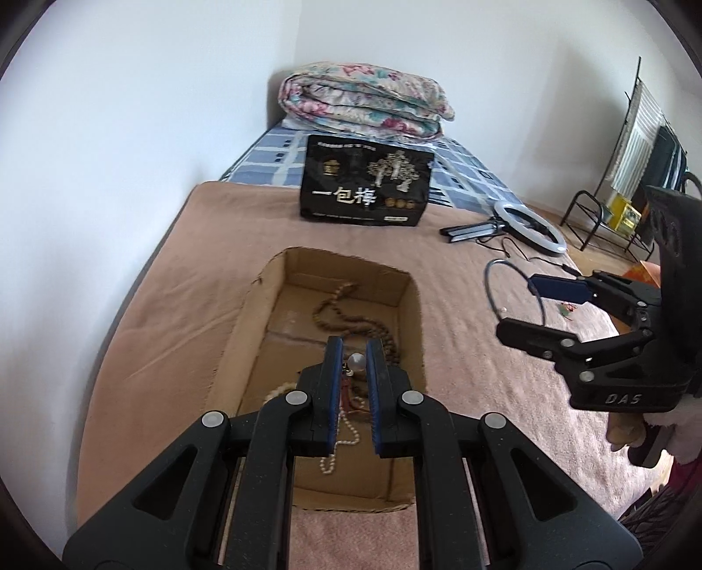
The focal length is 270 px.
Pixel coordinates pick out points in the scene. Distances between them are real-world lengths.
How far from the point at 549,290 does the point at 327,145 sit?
0.378m

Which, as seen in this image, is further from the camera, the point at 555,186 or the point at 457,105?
the point at 555,186

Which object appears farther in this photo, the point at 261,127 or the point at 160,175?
the point at 261,127

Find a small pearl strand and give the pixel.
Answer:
(338, 443)

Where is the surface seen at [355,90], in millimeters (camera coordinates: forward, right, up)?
(894, 12, 741)

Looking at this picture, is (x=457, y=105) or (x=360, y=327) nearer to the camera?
(x=360, y=327)

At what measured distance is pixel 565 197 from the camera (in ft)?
5.600

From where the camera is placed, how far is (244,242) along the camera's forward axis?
1.326 feet

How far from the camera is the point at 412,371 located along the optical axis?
9.86 inches

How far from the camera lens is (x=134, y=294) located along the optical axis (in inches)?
11.53

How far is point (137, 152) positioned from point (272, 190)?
0.298 metres

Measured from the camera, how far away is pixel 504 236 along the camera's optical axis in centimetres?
57.6

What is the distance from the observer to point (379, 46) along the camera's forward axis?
1.070 metres

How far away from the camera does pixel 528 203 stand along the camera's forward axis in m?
1.779

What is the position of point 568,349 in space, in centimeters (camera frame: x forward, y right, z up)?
(10.2, 11.2, -3.8)

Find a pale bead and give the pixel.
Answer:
(356, 361)

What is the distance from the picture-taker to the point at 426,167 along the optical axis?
0.457 m

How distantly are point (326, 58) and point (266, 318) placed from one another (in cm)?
148.2

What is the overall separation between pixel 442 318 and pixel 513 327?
228 millimetres
